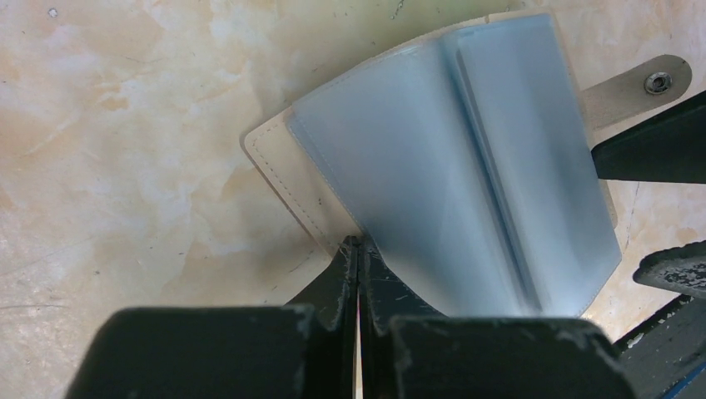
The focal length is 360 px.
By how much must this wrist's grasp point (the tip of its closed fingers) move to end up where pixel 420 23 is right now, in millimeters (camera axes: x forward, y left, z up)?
(9, -27, 97)

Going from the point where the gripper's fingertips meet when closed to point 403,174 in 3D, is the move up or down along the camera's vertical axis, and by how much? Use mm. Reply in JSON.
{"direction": "up", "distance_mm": 27}

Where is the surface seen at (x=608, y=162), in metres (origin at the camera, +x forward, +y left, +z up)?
(0.133, -0.093, 0.014)

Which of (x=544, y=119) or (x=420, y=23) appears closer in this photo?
(x=544, y=119)

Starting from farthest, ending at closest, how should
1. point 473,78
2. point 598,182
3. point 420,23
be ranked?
1. point 420,23
2. point 598,182
3. point 473,78

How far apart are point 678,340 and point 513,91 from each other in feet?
0.95

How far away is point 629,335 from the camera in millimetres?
249

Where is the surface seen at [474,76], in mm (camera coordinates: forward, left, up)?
(102, -33, 35)

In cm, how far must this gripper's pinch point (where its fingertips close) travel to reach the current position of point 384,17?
9.6

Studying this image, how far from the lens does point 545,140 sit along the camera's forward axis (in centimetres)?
11.6

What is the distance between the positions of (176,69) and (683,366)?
1.278 ft

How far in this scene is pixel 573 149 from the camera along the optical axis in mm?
123

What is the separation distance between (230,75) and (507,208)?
105 mm

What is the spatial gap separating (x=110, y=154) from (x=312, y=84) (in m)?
0.07

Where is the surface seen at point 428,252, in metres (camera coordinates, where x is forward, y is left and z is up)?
(0.116, -0.022, -0.017)

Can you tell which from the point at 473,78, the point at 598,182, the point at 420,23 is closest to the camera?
the point at 473,78

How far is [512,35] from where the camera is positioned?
11.1cm

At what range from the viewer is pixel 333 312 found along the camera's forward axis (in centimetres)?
7.6

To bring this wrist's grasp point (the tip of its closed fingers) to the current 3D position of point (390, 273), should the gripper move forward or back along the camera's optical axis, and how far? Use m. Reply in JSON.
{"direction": "back", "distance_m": 0.044}

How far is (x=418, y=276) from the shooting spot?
12.1 centimetres

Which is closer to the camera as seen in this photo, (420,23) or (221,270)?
(221,270)

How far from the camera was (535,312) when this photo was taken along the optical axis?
114 mm

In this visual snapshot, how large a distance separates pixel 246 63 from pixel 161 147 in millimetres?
42

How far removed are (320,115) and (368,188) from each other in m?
0.03

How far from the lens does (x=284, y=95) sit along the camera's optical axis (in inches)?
5.41

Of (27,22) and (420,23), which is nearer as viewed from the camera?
(27,22)

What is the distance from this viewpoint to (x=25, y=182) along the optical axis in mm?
109
